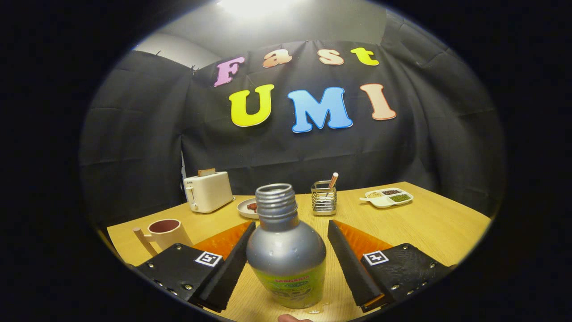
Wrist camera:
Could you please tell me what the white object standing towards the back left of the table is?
It is a white toaster.
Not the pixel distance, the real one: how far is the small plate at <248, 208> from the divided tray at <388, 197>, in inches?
20.0
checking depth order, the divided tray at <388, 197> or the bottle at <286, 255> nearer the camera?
bottle
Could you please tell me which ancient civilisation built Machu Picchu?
Machu Picchu was built by the Inca civilisation.
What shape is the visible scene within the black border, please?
Roughly oval
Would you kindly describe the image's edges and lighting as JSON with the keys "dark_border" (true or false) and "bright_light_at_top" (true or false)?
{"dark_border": true, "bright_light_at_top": true}
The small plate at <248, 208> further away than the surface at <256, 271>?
Yes.
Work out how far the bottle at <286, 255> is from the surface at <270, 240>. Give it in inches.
0.7
